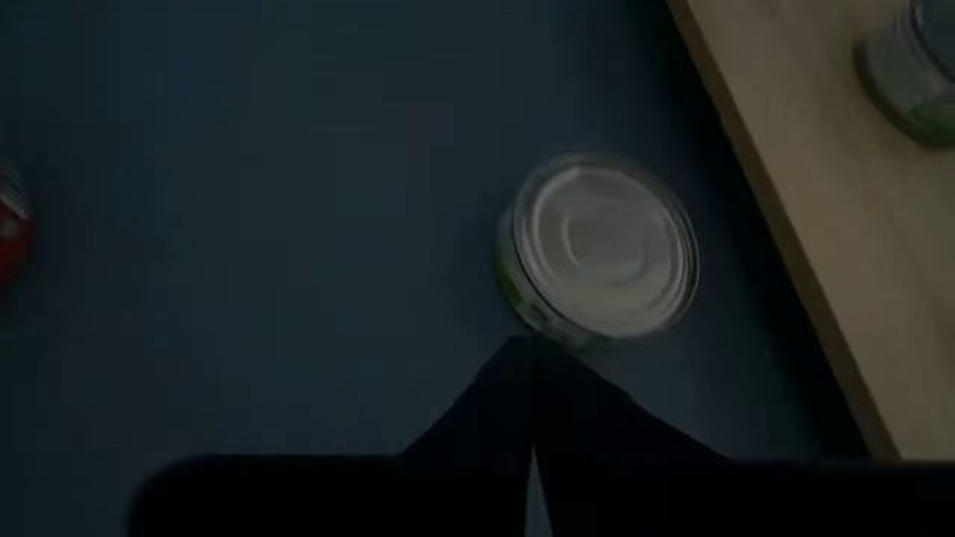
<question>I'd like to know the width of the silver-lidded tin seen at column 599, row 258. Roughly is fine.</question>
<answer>approximately 9cm</answer>
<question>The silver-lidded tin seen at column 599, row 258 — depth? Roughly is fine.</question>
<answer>approximately 20cm</answer>
